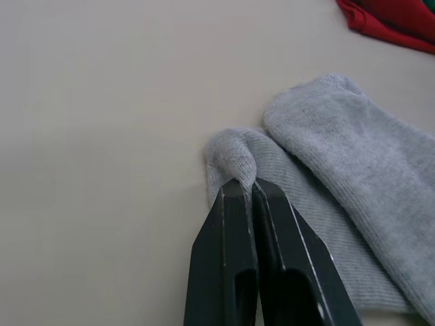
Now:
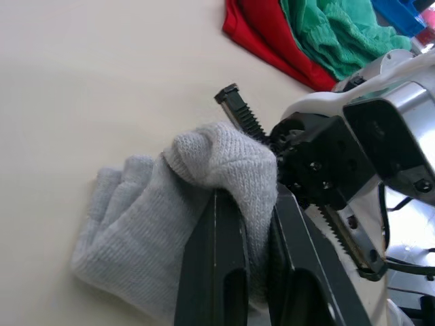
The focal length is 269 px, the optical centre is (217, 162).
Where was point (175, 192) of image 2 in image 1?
moved
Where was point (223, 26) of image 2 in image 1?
[350, 24]
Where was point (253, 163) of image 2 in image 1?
moved
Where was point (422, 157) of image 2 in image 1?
out of view
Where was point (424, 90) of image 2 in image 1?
out of view
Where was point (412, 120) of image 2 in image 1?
out of view
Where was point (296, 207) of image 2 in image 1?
on the gripper
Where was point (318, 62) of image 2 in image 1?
out of view
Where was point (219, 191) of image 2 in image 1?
on the gripper
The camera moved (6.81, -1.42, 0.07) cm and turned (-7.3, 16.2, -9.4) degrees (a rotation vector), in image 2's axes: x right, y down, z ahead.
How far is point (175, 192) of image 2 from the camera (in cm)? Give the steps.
Match in image 1: it moved, so can't triangulate
Depth ≈ 8.9 cm
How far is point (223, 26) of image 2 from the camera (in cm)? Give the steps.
Match in image 1: (350, 24)
Lens distortion: small
Without the rotation = (350, 24) rotated by (7.3, -16.2, 9.4) degrees = (293, 13)
Parallax in x = 293 - 223 = 70 px
Pixels from centre = 293 - 217 = 76 px
Depth = (focal length * move right - pixels from centre * move ahead) / parallax = (269 * 6.81 - 76 * 0.07) / 70 = (1831.89 - 5.32) / 70 = 1826.57 / 70 = 26.1 cm
